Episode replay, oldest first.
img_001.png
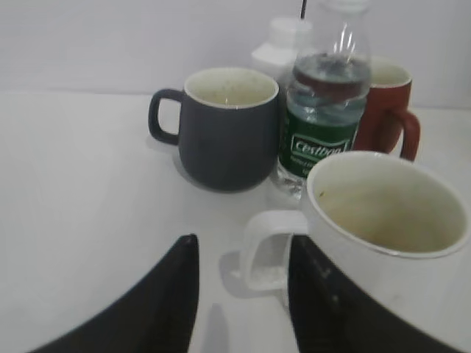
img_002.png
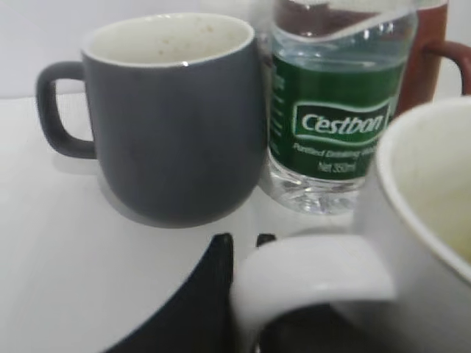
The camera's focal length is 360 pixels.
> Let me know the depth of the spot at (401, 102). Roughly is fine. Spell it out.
twenty-two centimetres
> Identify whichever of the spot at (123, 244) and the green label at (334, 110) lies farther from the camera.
the spot at (123, 244)
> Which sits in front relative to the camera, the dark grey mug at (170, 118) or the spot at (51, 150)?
the dark grey mug at (170, 118)
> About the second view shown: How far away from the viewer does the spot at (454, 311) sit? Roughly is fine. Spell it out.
six centimetres
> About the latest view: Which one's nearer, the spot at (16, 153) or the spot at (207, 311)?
the spot at (207, 311)
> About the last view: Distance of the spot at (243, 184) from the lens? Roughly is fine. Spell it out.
eighteen centimetres
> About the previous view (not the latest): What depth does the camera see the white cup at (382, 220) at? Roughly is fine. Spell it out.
twenty-four centimetres
